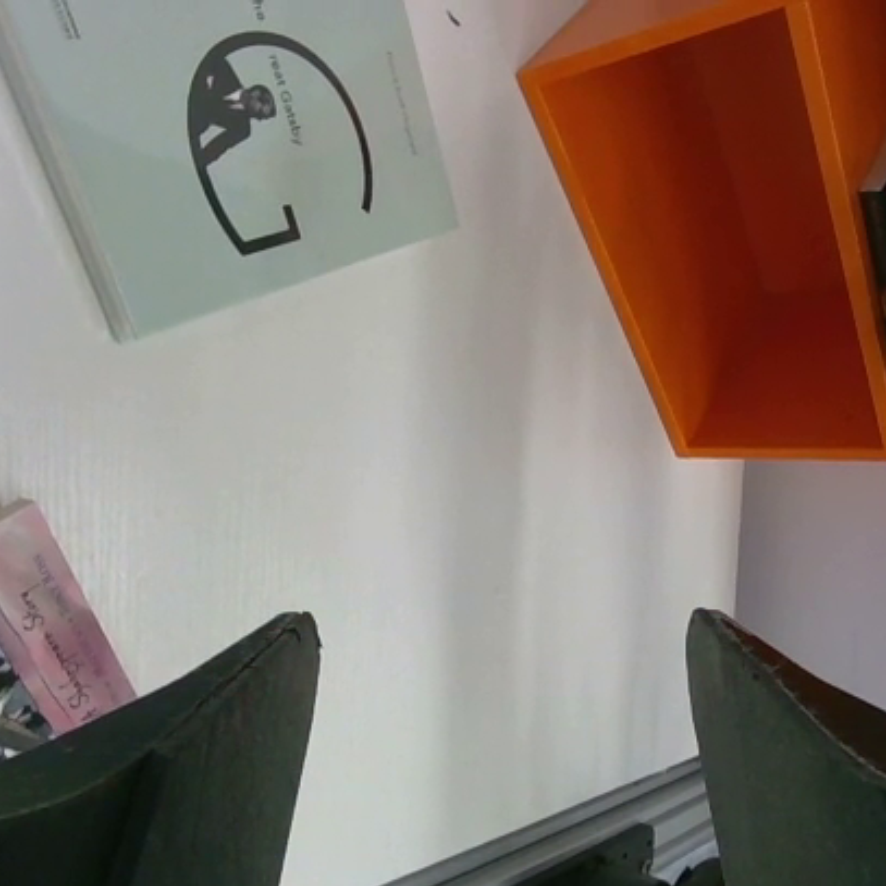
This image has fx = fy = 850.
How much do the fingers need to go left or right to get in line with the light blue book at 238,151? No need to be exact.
Left 12cm.
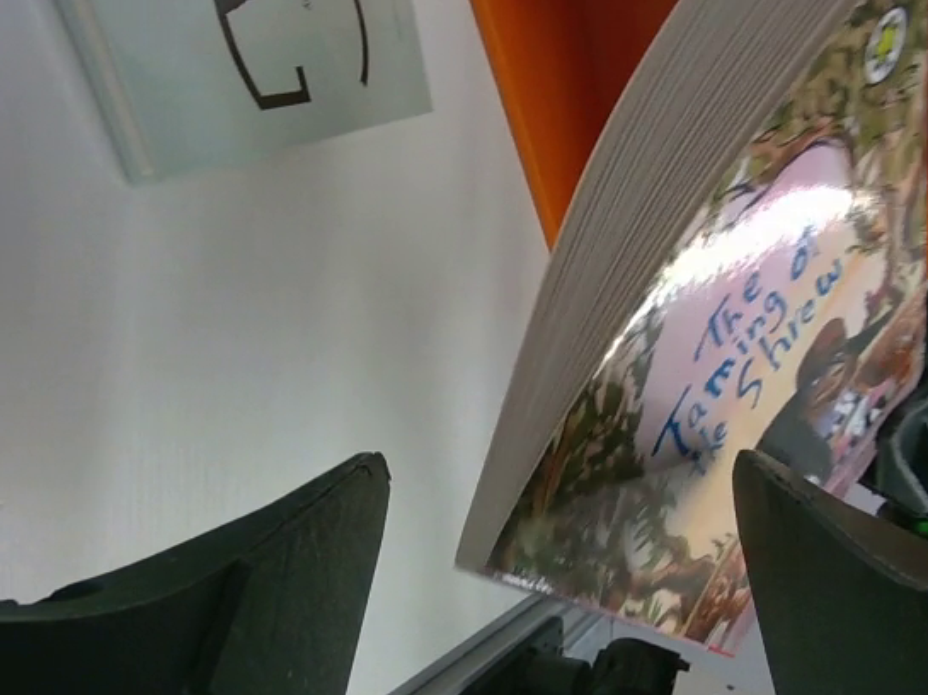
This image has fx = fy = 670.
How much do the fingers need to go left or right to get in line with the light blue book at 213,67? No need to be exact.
Left 15cm.
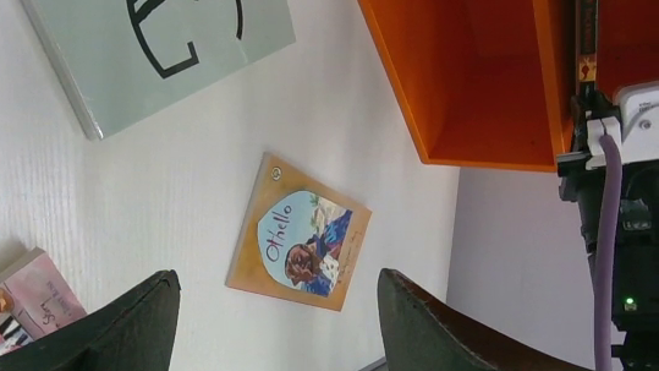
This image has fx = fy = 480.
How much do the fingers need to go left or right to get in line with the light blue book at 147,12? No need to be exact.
Left 9cm.
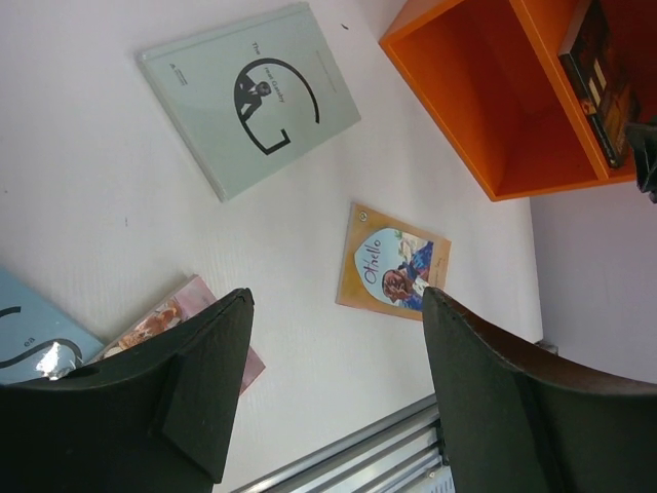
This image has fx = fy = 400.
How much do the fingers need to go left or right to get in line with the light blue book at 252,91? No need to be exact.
Left 9cm.
